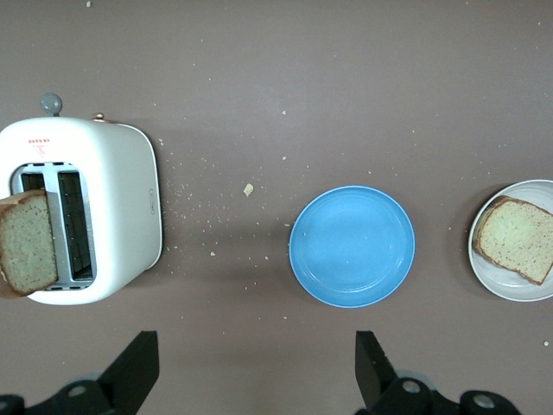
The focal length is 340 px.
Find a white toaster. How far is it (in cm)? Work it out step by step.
Pixel: (92, 164)
Edges: (73, 119), (88, 302)
Size in pixels = √((88 - 73)² + (302 - 119)²) = 184 px
Physical size ≈ 21.3 cm
Distance from the camera = focal length · physical size / size in pixels = 340 · 21.3 / 184 = 39.4 cm
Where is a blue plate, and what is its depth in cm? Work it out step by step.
Pixel: (352, 238)
Edges: (289, 246), (414, 246)
Size in pixels = 414 - 289 = 125 px
Physical size ≈ 19.7 cm
Distance from the camera = focal length · physical size / size in pixels = 340 · 19.7 / 125 = 53.6 cm
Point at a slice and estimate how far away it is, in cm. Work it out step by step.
Pixel: (28, 257)
Edges: (28, 191), (28, 294)
Size in pixels = 294 - 191 = 103 px
Physical size ≈ 11.0 cm
Distance from the camera = focal length · physical size / size in pixels = 340 · 11.0 / 103 = 36.3 cm
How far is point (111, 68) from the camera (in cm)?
50.7
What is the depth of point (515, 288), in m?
0.55
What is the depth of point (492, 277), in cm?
54.9
